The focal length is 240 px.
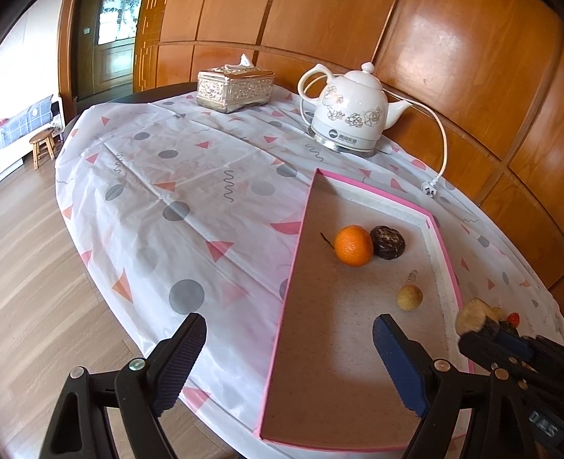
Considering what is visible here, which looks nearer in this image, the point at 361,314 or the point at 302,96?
the point at 361,314

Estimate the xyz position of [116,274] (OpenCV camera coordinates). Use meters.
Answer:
(-0.166, 0.041, 0.189)

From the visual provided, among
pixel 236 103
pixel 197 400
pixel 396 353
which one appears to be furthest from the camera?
pixel 236 103

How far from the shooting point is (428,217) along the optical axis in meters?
0.30

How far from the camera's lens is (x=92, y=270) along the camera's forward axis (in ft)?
0.63

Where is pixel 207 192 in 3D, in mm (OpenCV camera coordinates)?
(-88, -45, 269)

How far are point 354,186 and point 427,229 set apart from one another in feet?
0.41

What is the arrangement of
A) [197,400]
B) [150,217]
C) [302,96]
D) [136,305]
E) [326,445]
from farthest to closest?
[302,96] > [150,217] > [136,305] > [197,400] > [326,445]

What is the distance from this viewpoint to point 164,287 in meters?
0.18

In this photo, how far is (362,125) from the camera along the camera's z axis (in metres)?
0.40

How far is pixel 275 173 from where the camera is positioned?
12.90 inches

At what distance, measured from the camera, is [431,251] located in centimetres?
27.1

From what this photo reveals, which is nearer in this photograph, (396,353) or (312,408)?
(396,353)

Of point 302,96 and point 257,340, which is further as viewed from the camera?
point 302,96

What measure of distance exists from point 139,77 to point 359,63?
92.32 inches

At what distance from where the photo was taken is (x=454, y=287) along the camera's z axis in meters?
0.20

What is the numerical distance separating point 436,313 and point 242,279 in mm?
210

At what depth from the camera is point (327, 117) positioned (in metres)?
0.42

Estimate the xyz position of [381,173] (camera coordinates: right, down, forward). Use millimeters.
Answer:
(176, -102, 387)

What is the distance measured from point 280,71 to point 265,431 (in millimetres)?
784

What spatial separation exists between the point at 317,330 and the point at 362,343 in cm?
4.1

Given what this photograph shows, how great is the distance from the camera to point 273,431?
0.11m

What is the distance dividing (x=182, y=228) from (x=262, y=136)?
0.26 meters
